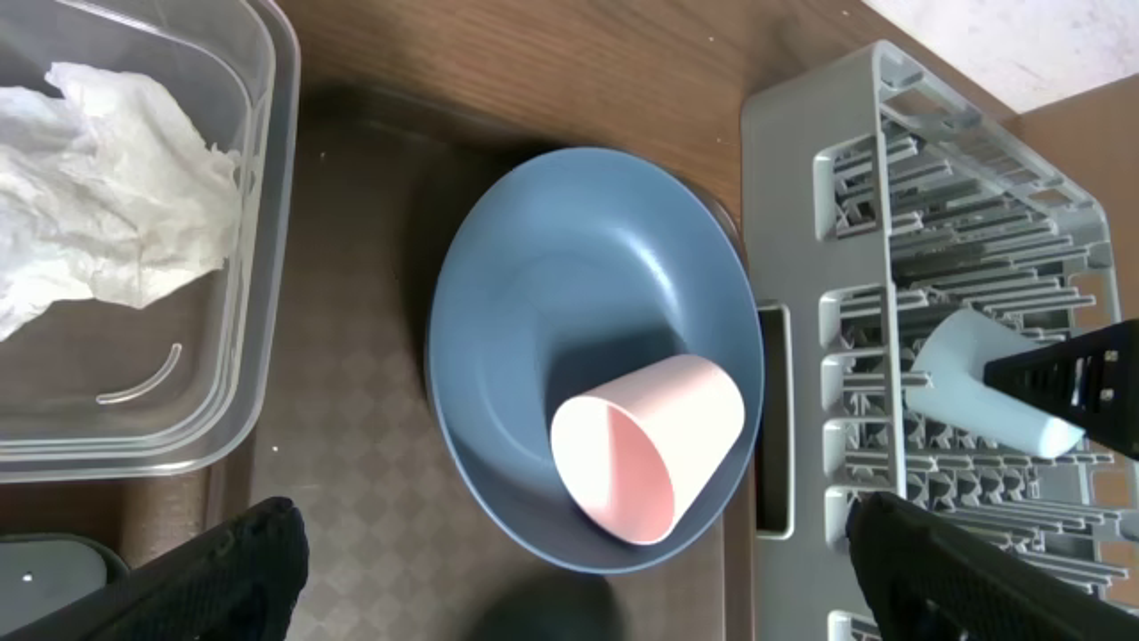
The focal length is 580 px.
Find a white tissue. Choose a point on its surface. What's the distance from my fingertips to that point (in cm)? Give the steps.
Where the fingertips would meet: pixel (568, 526), depth ≈ 9.5 cm
White tissue: pixel (120, 198), depth ≈ 16.2 cm
Ahead = object depth - fingertip depth = 16.2 - 9.5 = 6.7 cm
Right of the fingertips ≈ -12.8 cm
Down from the fingertips ≈ -6.9 cm
Distance = sqrt(ahead^2 + right^2 + down^2) = sqrt(6.7^2 + (-12.8)^2 + (-6.9)^2) = 16.0 cm
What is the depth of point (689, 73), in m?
0.41
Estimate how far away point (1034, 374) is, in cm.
33.2
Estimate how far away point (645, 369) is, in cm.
29.7
